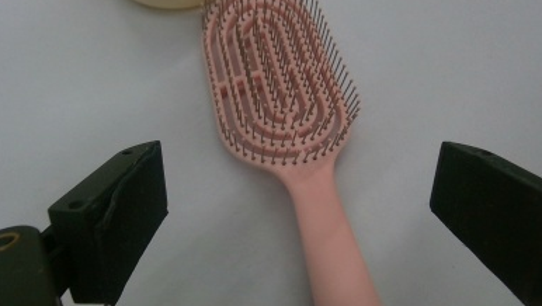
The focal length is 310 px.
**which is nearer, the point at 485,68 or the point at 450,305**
point at 450,305

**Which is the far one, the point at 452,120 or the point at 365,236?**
point at 452,120

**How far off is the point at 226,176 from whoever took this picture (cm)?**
16.1

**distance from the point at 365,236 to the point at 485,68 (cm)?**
13.3

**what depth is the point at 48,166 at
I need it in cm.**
16.1

